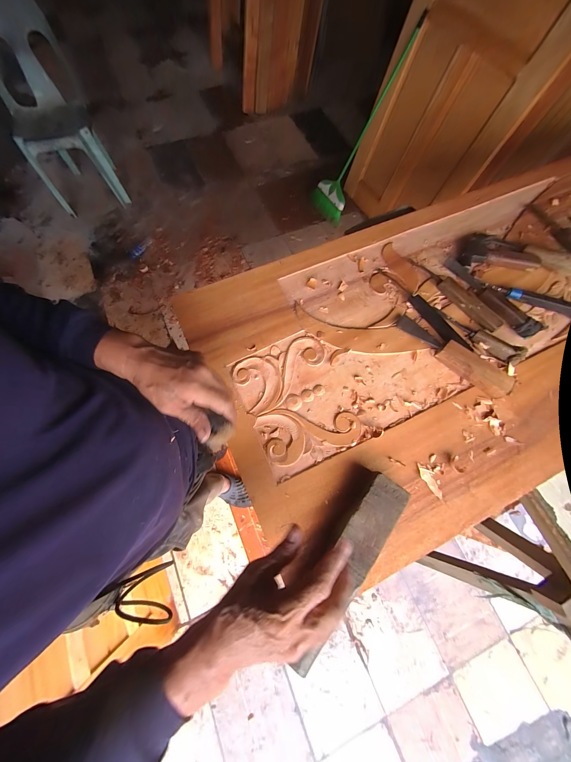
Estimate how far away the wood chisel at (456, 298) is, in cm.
51.6
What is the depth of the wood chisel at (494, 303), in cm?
51.5
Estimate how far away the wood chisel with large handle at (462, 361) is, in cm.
46.9
